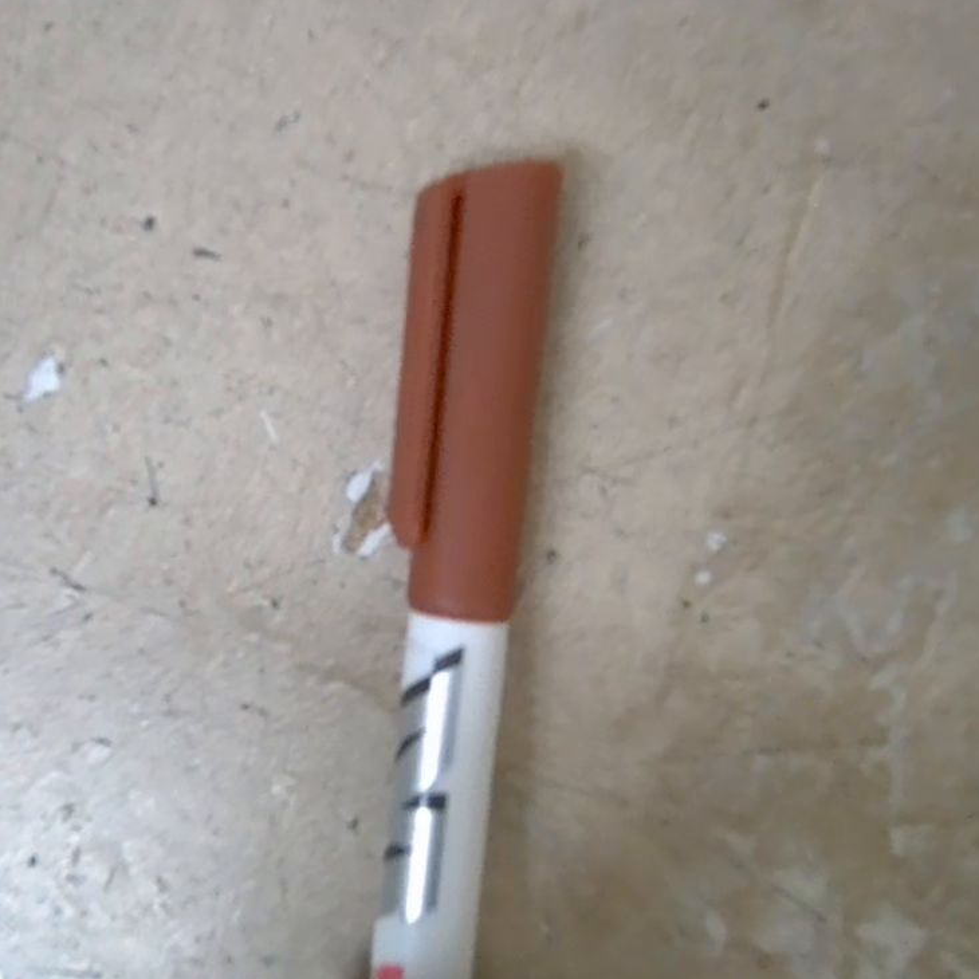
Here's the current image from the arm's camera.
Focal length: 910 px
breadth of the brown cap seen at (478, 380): 14 mm
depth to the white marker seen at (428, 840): 88 mm
